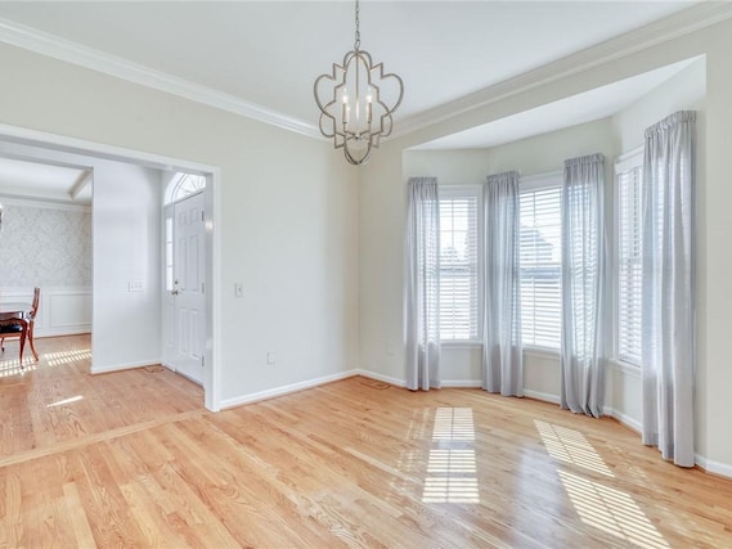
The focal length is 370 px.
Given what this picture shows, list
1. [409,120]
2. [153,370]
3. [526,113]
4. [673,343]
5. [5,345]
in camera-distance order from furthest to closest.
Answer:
1. [5,345]
2. [153,370]
3. [409,120]
4. [526,113]
5. [673,343]

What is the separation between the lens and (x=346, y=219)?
4.58 m

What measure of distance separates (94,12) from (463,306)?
4.02 m

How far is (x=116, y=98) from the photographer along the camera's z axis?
2820 millimetres

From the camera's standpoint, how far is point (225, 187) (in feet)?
11.3

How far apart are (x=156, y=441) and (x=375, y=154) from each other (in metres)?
3.71

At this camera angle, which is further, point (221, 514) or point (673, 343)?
point (673, 343)

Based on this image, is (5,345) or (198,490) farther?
(5,345)

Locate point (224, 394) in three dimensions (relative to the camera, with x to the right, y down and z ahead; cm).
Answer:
(-136, 114, 346)

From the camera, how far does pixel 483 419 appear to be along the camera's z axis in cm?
332

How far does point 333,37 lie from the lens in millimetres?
2578

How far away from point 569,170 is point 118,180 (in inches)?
214

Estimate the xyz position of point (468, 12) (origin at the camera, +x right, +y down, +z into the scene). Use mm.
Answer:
(653, -1675, 2380)

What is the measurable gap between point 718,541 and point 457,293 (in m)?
2.73

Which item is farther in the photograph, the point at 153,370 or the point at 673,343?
the point at 153,370

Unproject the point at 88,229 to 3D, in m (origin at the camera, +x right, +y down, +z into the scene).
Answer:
(-6.13, -0.99, 7.83)

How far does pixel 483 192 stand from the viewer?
417 centimetres

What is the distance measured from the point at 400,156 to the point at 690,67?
8.00ft

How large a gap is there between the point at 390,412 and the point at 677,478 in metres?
2.04

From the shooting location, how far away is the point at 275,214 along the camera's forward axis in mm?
3861

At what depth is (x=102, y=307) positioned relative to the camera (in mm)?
4653

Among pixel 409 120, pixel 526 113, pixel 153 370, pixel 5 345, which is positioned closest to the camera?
pixel 526 113

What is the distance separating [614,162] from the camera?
11.1 ft
